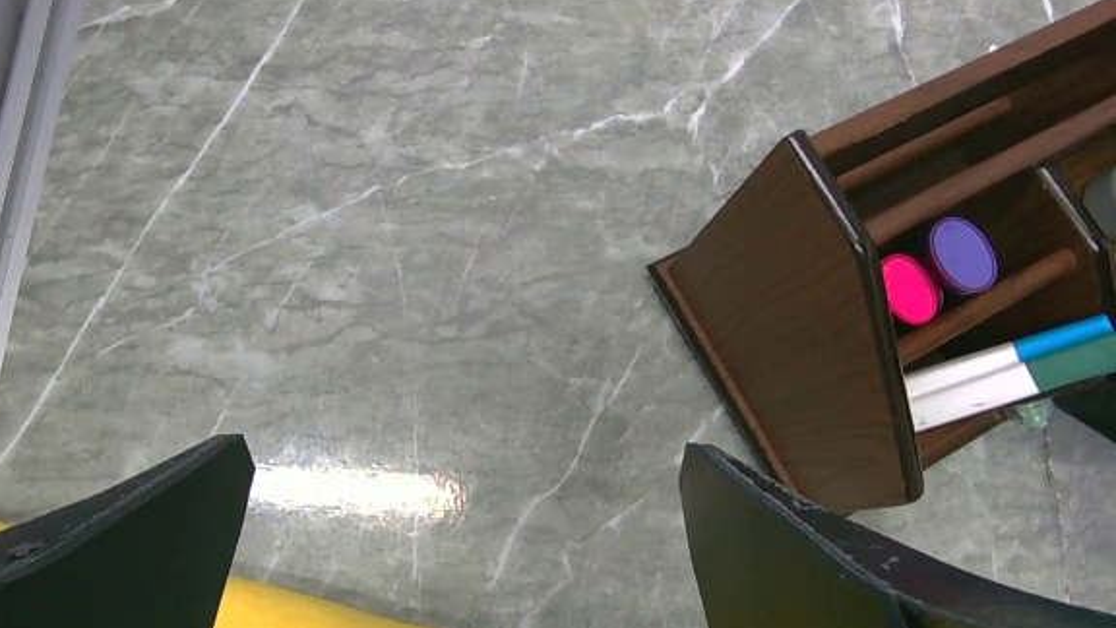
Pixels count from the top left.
Question: The pink marker at [911, 287] from the purple marker at [961, 251], distance? Give it in inches. Leave out the unit.
Answer: 0.9

Question: Quick question, how long is the purple marker at [961, 251]? Give it in inches. Leave out the unit.
Answer: 1.0

Question: Estimate how far from the lens the pink marker at [911, 287] is. Give it in inches. Leave out the unit.
Answer: 10.3

